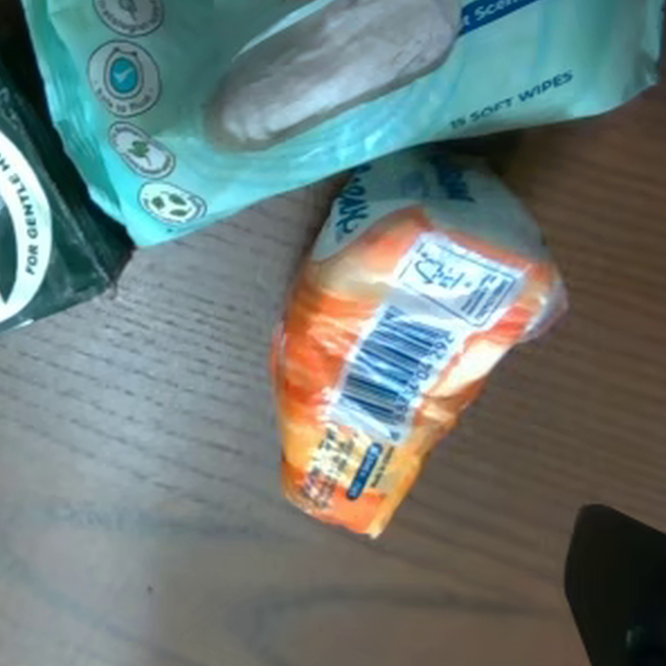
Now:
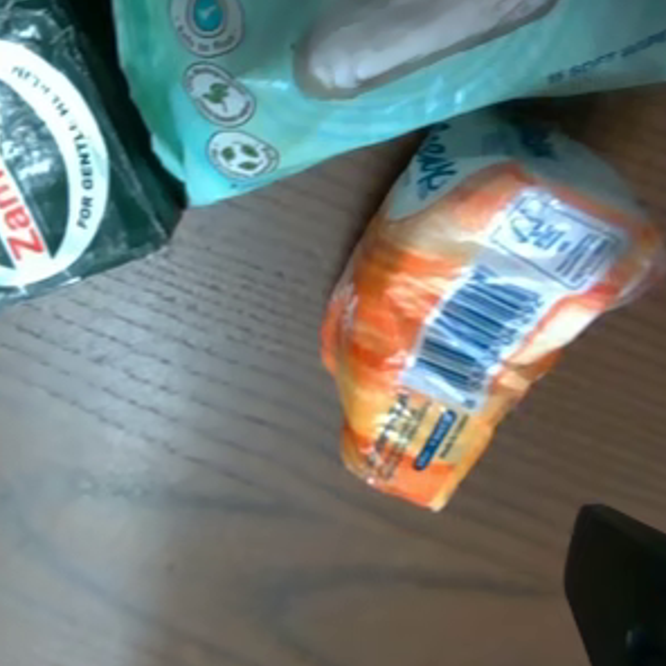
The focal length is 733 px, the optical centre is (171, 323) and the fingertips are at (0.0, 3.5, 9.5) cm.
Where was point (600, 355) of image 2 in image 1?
[546, 376]
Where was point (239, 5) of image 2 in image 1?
[155, 66]
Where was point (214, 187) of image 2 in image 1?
[152, 232]
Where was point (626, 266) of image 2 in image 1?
[526, 304]
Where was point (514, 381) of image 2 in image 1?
[436, 413]
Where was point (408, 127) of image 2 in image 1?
[324, 172]
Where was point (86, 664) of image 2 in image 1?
out of view
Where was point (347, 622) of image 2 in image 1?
[324, 640]
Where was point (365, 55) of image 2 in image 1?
[275, 108]
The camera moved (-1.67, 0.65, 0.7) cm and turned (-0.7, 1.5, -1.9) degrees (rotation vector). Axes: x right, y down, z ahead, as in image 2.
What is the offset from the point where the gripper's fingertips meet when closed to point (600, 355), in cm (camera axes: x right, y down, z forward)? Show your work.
In image 1: (546, 376)
Lens distortion: small
With the camera's turn undone = (546, 376) rotated by (0.7, -1.5, 1.9) degrees = (520, 378)
Parallax in x = 520 - 600 = -80 px
Pixels from centre = 520 - 171 = 349 px
Depth = (focal length * move right - pixels from centre * move ahead) / parallax = (733 * (-1.67) - 349 * 0.7) / (-80) = (-1224.11 - 244.3) / (-80) = -1468.41 / (-80) = 18.4 cm
Right of the camera = (x - centre x) * depth / focal length = (600 - 171) * 18.4 / 733 = 10.8 cm
Down from the camera = (y - centre y) * depth / focal length = (355 - 323) * 18.4 / 733 = 0.8 cm
Offset = (right, down, depth) - fingertips = (10.8, 0.8, 18.4) - (0.0, 3.5, 9.5) = (10.8, -2.7, 8.9) cm
Between the fingers? no
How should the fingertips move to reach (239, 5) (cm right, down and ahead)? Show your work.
In image 1: (155, 66)
Lens distortion: small
With the camera's turn undone = (155, 66) rotated by (0.7, -1.5, 1.9) degrees = (144, 55)
Parallax in x = 144 - 239 = -95 px
Pixels from centre = 144 - 171 = -27 px
Depth = (focal length * move right - pixels from centre * move ahead) / parallax = (733 * (-1.67) - (-27) * 0.7) / (-95) = (-1224.11 - (-18.9)) / (-95) = -1205.21 / (-95) = 12.7 cm
Right of the camera = (x - centre x) * depth / focal length = (239 - 171) * 12.7 / 733 = 1.2 cm
Down from the camera = (y - centre y) * depth / focal length = (5 - 323) * 12.7 / 733 = -5.5 cm
Offset = (right, down, depth) - fingertips = (1.2, -5.5, 12.7) - (0.0, 3.5, 9.5) = (1.2, -9.0, 3.2) cm
Between the fingers? no
